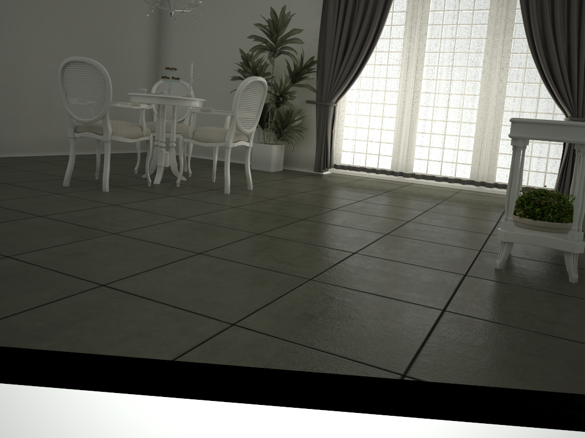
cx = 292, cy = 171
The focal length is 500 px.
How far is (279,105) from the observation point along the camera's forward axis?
20.9ft

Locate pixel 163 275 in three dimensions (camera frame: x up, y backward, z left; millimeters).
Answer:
(-447, -2156, 553)

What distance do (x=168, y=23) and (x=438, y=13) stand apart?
4150 mm

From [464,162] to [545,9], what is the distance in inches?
71.7

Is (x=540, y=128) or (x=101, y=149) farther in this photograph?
(x=101, y=149)

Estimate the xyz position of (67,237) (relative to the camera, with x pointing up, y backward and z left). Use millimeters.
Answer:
(-347, -2640, 1180)

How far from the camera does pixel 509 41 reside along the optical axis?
5.62 meters

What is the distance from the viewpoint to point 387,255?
2780 millimetres

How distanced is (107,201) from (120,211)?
383mm

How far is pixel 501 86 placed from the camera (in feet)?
18.6

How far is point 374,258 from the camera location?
2.71 m

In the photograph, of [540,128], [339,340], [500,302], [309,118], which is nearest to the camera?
[339,340]

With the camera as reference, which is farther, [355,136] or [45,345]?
[355,136]

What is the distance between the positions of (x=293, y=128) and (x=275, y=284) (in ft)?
15.2

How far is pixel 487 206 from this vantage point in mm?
4995

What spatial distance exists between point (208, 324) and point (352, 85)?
502 cm

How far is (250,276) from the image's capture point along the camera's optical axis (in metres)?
2.24

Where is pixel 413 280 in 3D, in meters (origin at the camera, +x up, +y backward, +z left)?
(-0.51, -2.36, -0.57)

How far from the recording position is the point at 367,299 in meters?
2.06

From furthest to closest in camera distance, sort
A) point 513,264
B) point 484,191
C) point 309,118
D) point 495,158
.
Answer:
1. point 309,118
2. point 484,191
3. point 495,158
4. point 513,264

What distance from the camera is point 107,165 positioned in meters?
4.11

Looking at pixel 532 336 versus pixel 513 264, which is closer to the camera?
pixel 532 336

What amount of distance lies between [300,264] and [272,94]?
13.2 feet
